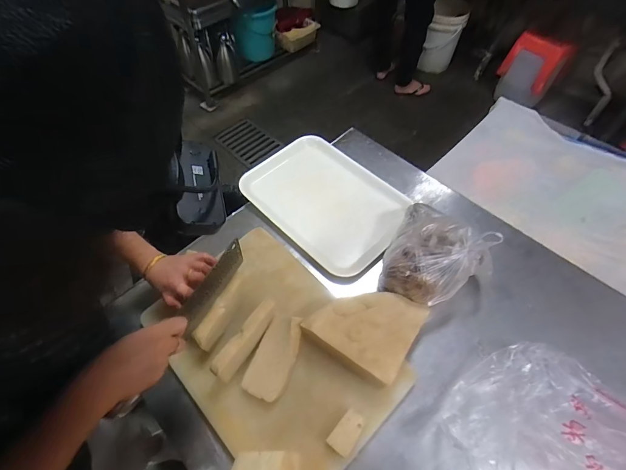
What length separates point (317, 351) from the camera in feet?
2.03

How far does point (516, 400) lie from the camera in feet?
1.66

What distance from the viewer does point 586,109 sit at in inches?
75.60

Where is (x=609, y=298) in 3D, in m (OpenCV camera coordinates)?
(0.575, 0.122, 0.660)

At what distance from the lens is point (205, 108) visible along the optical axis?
2248 mm

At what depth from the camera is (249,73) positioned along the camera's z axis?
221.5 cm

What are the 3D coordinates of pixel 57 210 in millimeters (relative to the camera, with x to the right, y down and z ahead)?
(-169, -16, 225)

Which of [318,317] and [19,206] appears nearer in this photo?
[19,206]

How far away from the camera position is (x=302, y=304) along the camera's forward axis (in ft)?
2.16

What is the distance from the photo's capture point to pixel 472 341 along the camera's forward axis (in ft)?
2.12

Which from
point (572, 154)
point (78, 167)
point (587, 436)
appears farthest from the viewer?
point (572, 154)

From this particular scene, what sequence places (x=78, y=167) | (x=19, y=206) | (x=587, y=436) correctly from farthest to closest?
(x=587, y=436) > (x=78, y=167) > (x=19, y=206)

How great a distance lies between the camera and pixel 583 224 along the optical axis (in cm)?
88.7

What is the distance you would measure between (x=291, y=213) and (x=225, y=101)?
171.9 cm

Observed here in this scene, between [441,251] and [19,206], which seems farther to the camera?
[441,251]

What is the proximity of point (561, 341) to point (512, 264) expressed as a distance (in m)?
0.17

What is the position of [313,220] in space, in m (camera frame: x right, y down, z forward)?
(0.001, -0.036, 0.815)

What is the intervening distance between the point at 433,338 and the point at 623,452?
0.29 meters

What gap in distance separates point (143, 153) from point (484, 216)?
737 mm

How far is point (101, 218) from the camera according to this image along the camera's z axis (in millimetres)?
251

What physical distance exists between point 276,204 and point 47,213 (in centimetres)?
61.3

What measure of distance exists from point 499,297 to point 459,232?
19.9 centimetres

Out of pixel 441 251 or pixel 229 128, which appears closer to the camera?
pixel 441 251
